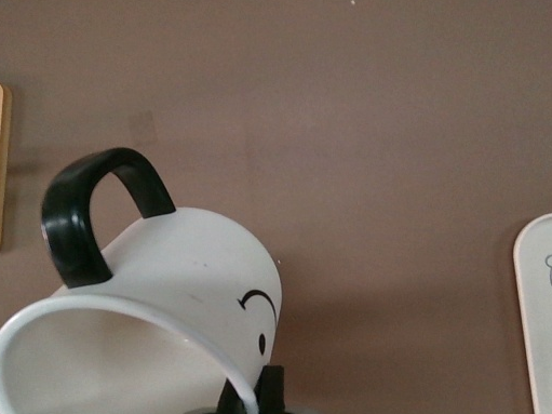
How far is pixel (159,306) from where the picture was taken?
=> 4.8 inches
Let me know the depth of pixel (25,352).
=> 5.7 inches
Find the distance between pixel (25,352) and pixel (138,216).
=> 9.3 inches
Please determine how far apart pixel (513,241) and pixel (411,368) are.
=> 5.5 inches
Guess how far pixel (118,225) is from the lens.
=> 14.9 inches
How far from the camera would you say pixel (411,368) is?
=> 13.8 inches
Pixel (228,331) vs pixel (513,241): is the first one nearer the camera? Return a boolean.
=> true
